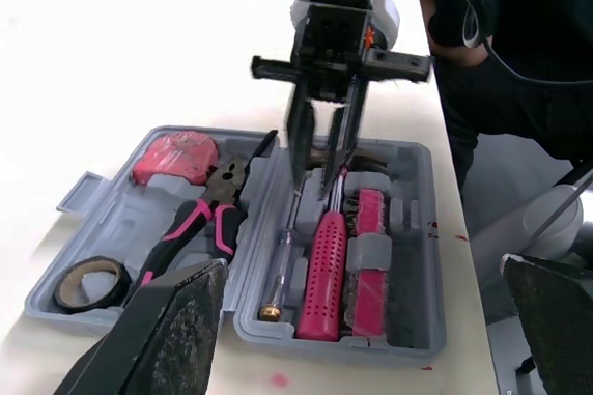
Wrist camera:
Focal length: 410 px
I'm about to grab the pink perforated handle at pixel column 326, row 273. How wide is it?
0.021 metres
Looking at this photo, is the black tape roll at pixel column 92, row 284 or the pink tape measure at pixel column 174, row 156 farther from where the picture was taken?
The pink tape measure
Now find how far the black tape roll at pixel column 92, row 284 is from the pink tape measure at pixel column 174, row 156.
0.127 metres
